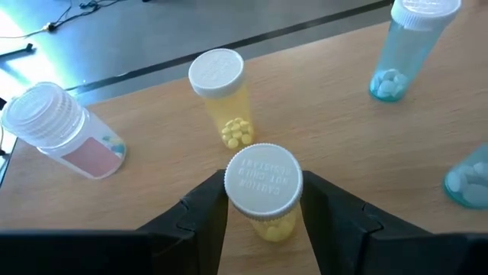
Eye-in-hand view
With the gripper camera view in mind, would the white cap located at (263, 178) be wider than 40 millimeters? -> no
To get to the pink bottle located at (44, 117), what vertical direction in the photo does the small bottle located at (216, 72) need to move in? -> down
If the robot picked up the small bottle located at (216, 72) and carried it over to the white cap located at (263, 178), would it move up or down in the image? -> down
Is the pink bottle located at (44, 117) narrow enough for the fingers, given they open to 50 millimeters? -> yes
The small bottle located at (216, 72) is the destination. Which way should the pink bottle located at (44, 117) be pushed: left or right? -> right
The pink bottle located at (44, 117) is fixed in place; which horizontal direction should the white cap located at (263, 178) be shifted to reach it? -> left
